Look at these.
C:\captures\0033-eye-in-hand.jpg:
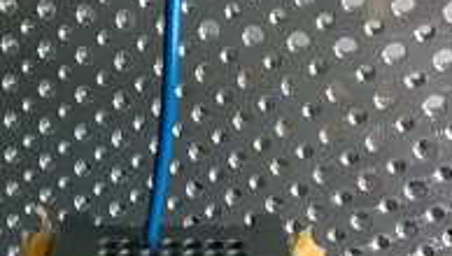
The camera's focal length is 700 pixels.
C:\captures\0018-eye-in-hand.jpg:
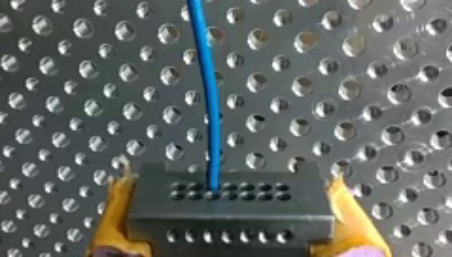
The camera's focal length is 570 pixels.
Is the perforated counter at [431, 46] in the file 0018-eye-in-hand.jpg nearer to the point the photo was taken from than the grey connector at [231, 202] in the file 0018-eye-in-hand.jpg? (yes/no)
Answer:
no
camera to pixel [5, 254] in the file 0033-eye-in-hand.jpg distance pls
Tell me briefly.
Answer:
It's about 15 in away.
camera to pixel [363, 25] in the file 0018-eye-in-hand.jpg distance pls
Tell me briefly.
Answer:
Somewhere near 9 in.
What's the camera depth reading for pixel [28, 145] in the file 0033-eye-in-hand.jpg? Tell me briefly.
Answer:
Somewhere near 14 in.
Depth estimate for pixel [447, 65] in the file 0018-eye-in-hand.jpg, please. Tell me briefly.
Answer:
Its depth is about 9 in.
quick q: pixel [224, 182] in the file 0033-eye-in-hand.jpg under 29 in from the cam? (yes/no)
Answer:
yes
